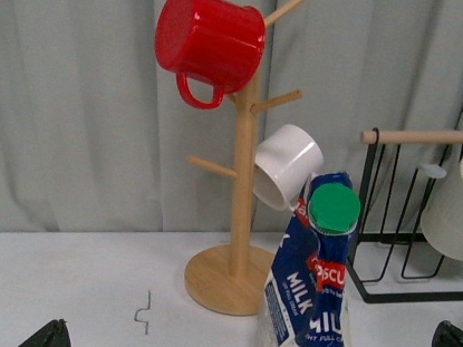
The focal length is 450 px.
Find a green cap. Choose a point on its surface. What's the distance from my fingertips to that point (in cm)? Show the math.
Where the fingertips would meet: at (241, 324), depth ≈ 10.2 cm
Green cap: at (334, 206), depth ≈ 26.6 cm
Ahead = object depth - fingertip depth = 26.6 - 10.2 = 16.4 cm
Right of the fingertips ≈ 7.0 cm
Down from the fingertips ≈ -3.6 cm
Straight-line distance = √(ahead² + right² + down²) = √(16.4² + 7.0² + (-3.6)²) = 18.2 cm
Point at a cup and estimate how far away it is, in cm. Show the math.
Pixel: (210, 39)
Opposite edges: (155, 34), (256, 68)
Size in the image = √((256 - 155)² + (68 - 34)²) = 107 px
Actual size ≈ 8.9 cm
Distance = focal length · actual size / size in the image = 450 · 8.9 / 107 = 37.4 cm
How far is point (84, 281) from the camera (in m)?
0.533
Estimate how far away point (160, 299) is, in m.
0.506
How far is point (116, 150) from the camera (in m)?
0.540
